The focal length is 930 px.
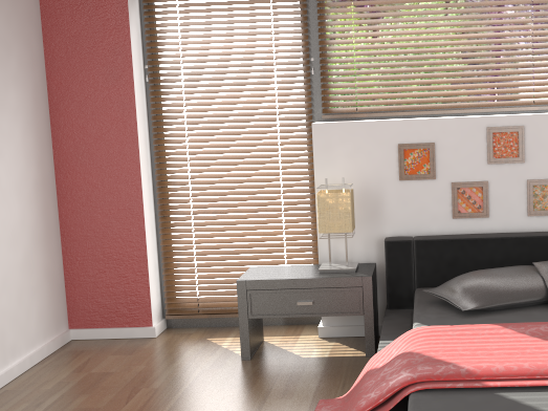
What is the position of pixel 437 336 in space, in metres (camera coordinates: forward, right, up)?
(3.77, 0.67, -0.54)

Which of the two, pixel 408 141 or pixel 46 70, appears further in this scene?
pixel 46 70

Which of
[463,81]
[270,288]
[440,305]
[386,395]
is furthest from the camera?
[463,81]

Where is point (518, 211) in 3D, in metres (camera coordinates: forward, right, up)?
(4.98, 1.33, -0.03)

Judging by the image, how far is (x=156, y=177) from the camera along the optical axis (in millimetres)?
5573

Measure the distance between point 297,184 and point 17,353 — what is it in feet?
5.83

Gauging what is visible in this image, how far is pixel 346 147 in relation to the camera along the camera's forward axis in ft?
16.7

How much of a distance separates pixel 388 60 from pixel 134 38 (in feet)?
4.71

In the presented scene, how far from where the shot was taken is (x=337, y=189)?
512 cm

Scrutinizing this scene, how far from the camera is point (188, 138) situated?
5526mm

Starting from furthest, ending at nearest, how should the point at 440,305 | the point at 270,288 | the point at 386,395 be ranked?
1. the point at 270,288
2. the point at 440,305
3. the point at 386,395

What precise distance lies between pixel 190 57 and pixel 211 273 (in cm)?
126

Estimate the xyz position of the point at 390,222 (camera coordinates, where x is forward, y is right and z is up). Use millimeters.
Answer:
(5100, 642, -95)

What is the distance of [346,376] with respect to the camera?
14.5 feet

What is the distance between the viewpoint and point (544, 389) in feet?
10.1

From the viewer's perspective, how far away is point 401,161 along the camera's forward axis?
5040mm

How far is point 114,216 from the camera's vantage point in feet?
17.9

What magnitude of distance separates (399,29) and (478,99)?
1.97 feet

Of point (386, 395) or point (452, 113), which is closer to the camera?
point (386, 395)

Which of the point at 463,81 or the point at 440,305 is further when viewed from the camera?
the point at 463,81

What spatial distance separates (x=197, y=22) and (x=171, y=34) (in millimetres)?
187

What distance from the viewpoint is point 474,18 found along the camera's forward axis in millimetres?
5159

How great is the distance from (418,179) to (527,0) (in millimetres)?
1190
